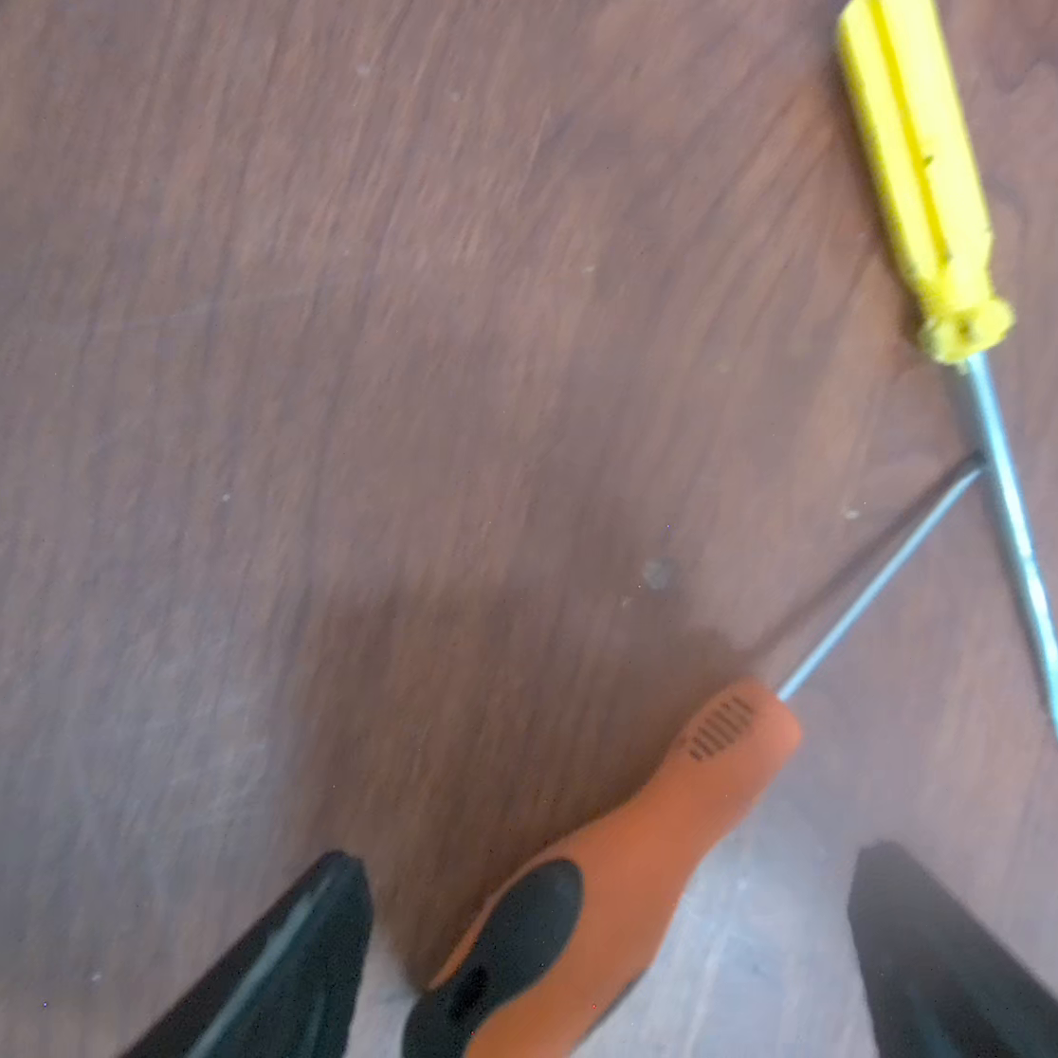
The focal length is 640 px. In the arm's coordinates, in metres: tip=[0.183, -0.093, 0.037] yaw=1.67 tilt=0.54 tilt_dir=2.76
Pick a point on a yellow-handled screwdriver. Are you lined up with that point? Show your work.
Yellow-handled screwdriver: at (892, 48)
Going straight down, the gripper lands at: (578, 782)
Gap right in the image ≈ 0.058 m
Gap up in the image ≈ 0.131 m
Image right, in the arm's axes = (cos(yaw), sin(yaw)) = (cos(1.67), sin(1.67)) = (-0.099, 0.995)
Image up, in the arm's axes = (-sin(yaw), cos(yaw)) = (-0.995, -0.099)
Move = gap right × image right + gap up × image up = 0.058 × (-0.099, 0.995) + 0.131 × (-0.995, -0.099) = (-0.136, 0.045) m
Target = tip + move = (0.183, -0.093) + (-0.136, 0.045) = (0.047, -0.048) m
Distance to move = √((-0.136)² + 0.045²) = 0.143 m
Lined up (within 0.02 m)? 0.143 ≥ 0.02, so no
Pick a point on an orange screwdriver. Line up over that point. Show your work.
Orange screwdriver: at (564, 937)
Going straight down, the gripper lands at: (578, 782)
Gap right in the image ≈ -0.006 m
Gap up in the image ≈ -0.013 m
Image right, in the arm's axes = (cos(yaw), sin(yaw)) = (cos(1.67), sin(1.67)) = (-0.099, 0.995)
Image up, in the arm's axes = (-sin(yaw), cos(yaw)) = (-0.995, -0.099)
Move = gap right × image right + gap up × image up = -0.006 × (-0.099, 0.995) + (-0.013) × (-0.995, -0.099) = (0.014, -0.005) m
Target = tip + move = (0.183, -0.093) + (0.014, -0.005) = (0.197, -0.098) m
Distance to move = √(0.014² + (-0.005)²) = 0.015 m
Already lined up (within 0.02 m)? 0.015 < 0.02, so yes
